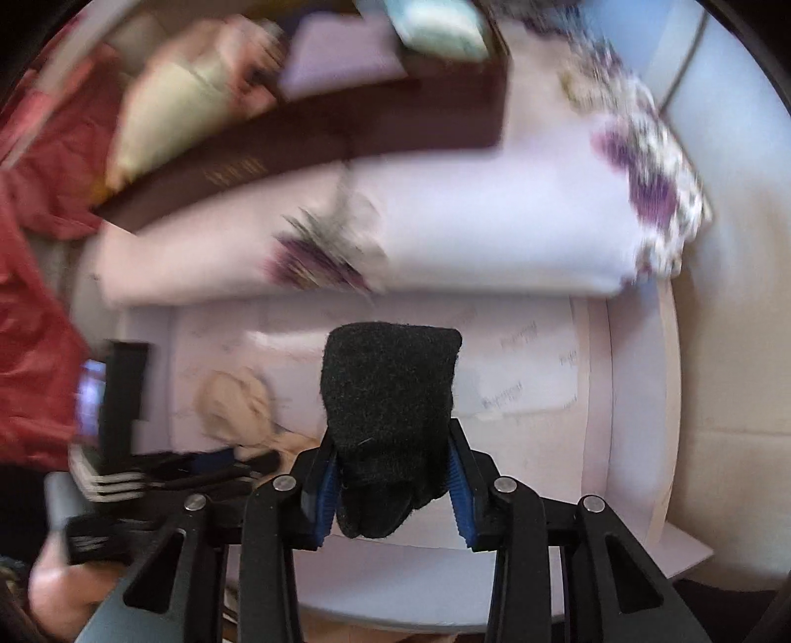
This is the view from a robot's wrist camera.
(1) need width of the black cloth at (385, 376)
Round it.
Solution: 4 cm
(2) The black cloth at (385, 376) is how far from the camera? Round it.
Solution: 10 cm
